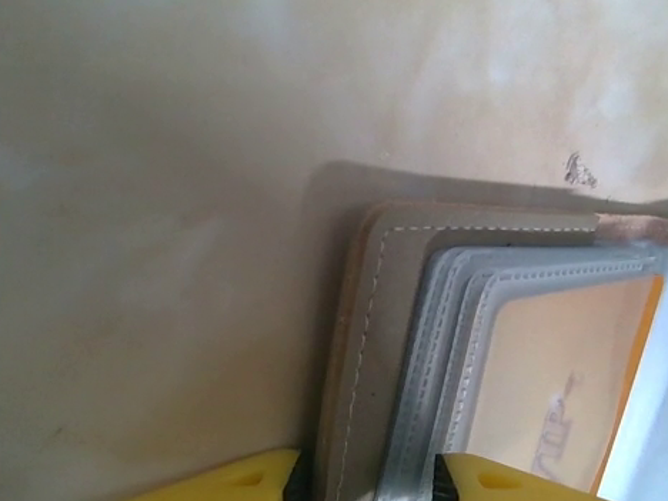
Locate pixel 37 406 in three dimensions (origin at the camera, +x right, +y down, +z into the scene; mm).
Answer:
(-35, 18, 67)

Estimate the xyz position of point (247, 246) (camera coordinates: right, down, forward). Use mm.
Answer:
(-11, -1, 75)

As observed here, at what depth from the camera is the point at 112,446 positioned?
0.073m

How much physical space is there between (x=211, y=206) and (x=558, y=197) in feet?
0.231

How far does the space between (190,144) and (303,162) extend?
0.015 m

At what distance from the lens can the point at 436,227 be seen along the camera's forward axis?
3.35 inches

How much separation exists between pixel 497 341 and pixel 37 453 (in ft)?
0.230

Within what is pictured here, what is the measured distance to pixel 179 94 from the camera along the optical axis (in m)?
0.065

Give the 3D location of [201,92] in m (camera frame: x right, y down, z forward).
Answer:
(-0.015, -0.018, 0.066)

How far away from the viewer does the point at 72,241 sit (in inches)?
2.51

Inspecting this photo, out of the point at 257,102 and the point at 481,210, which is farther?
the point at 481,210

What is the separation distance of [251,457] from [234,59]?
0.187ft

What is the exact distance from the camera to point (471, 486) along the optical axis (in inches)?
2.93

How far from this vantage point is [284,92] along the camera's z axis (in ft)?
0.235

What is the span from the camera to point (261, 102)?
71mm

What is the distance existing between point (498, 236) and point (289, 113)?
0.139ft

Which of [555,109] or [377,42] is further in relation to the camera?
[555,109]

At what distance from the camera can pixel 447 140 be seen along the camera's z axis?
0.290ft

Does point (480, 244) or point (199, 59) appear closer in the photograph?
point (199, 59)

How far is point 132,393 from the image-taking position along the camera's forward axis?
0.073 m

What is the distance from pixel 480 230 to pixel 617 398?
0.244 ft
